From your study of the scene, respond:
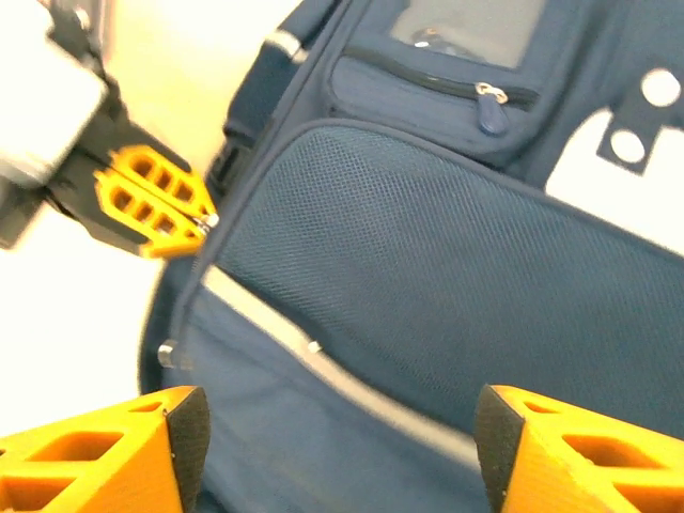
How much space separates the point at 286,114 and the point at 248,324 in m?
0.123

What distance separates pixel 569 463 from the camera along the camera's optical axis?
0.198 feet

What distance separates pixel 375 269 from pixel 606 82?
153mm

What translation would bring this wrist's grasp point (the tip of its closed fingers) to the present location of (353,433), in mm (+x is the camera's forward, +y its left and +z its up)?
(73, -5, -37)

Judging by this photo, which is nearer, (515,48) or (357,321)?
(357,321)

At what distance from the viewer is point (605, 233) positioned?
0.174 meters

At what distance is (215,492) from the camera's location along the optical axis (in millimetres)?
185

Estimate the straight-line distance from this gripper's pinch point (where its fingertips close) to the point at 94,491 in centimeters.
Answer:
5.1

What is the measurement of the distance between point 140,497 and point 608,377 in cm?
16.7

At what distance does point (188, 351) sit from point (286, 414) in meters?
0.055

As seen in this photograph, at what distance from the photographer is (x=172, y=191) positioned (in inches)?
8.73

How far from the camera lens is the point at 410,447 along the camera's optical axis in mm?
162

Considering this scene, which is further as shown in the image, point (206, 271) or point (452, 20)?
point (452, 20)

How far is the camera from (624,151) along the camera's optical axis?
19.6 centimetres

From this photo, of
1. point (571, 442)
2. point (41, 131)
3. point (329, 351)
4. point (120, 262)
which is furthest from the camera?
point (120, 262)

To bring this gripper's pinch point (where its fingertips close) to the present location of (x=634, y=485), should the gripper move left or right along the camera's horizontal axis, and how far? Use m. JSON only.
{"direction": "right", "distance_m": 0.040}

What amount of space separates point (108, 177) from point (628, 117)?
253 millimetres

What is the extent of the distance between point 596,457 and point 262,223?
158mm

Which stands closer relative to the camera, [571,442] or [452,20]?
[571,442]

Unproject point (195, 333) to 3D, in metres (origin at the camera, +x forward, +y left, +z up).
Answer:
(0.192, 0.066, -0.037)

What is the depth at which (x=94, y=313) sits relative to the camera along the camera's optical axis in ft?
0.967

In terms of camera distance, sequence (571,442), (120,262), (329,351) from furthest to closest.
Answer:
(120,262), (329,351), (571,442)

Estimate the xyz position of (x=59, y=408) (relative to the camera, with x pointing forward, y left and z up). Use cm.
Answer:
(27.9, 18.8, -10.4)

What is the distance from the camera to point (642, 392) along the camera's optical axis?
15.9 centimetres

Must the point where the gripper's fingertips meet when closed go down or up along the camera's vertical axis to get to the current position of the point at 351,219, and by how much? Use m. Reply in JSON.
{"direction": "up", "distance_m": 0.050}

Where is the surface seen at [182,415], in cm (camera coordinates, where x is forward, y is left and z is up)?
(8.1, 3.0, -3.1)

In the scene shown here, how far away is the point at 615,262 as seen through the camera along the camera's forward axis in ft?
0.561
